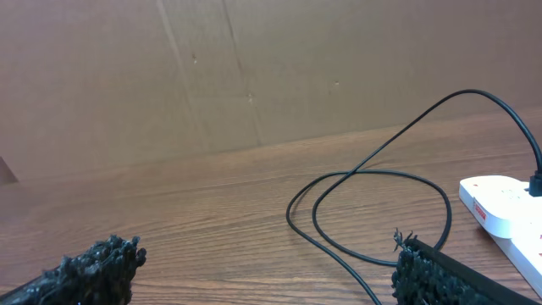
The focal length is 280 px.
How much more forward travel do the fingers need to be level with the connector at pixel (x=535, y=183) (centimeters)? 14.4 cm
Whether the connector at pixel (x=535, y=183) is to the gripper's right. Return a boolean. true
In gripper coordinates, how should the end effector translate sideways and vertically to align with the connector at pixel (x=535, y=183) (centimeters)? right 24.2 cm, then down 5.9 cm
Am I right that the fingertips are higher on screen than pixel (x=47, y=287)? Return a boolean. true
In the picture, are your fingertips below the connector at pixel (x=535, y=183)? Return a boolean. true
